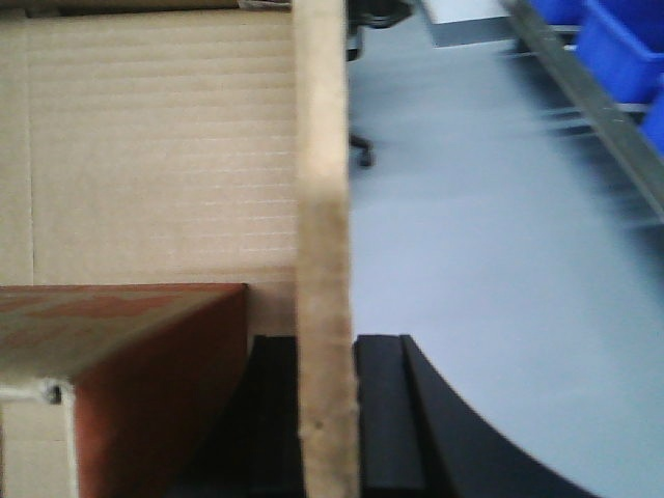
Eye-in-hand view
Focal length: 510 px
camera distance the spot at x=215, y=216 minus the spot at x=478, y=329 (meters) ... -0.815
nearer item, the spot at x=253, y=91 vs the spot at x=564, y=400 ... spot at x=253, y=91
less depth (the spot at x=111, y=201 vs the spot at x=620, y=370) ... spot at x=111, y=201
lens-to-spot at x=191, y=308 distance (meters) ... 0.164
